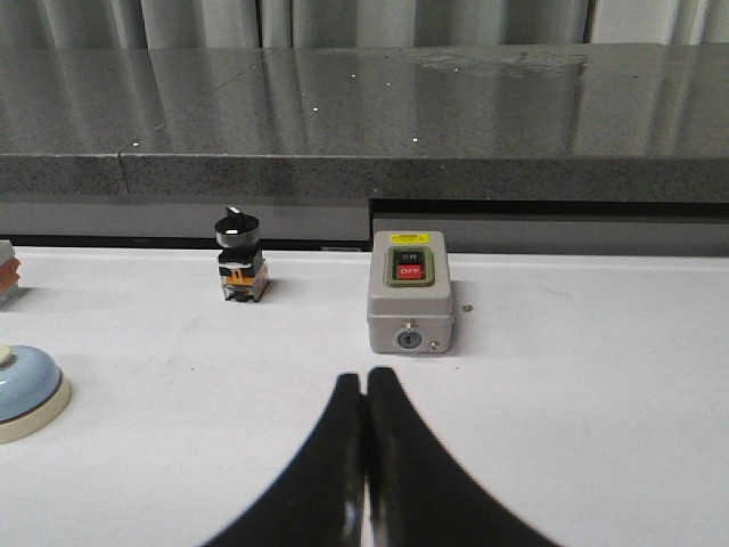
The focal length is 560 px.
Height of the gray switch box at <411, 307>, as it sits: 5.3 cm
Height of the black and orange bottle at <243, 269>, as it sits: 6.8 cm
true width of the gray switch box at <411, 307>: 5.6 cm
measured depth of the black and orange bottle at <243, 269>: 44.5 cm
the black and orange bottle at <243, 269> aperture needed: 3.3 cm
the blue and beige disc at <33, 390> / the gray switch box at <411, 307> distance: 23.7 cm
